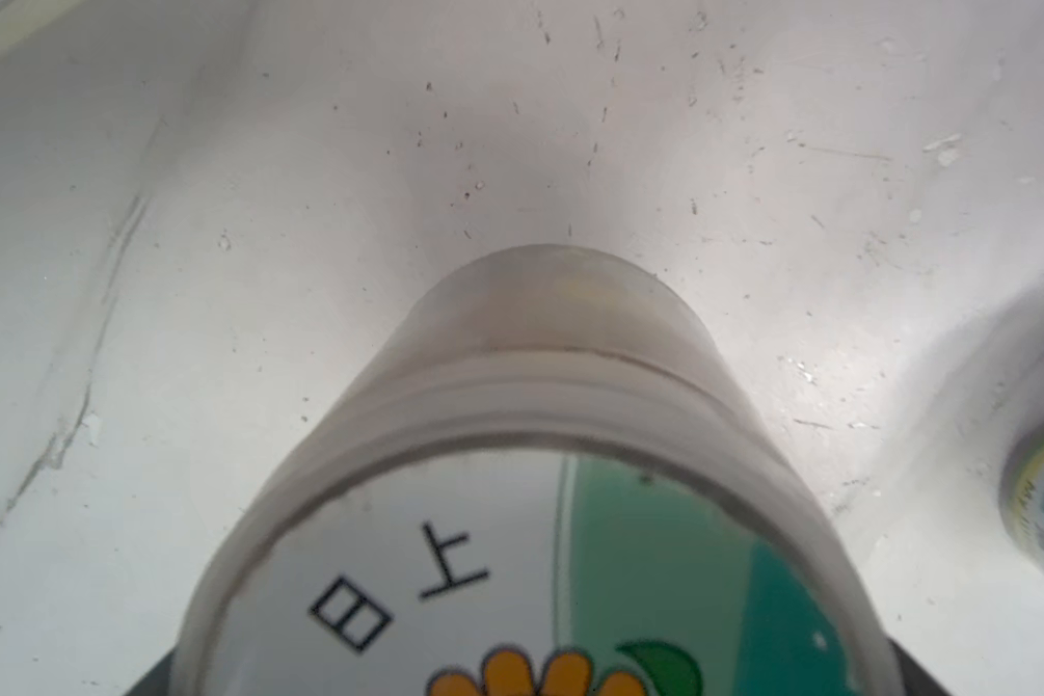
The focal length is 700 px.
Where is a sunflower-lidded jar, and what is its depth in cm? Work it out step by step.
Position in the image: (538, 663)
Opposite edges: (204, 579), (857, 579)
Span in the image = 857 − 204 = 653 px
Real span ≈ 7.0 cm
Distance from the camera = focal length × real span ÷ span in the image = 700 × 7.0 ÷ 653 = 7.5 cm
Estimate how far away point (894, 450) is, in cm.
22.7
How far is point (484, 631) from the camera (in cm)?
7.3
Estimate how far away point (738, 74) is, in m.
0.21
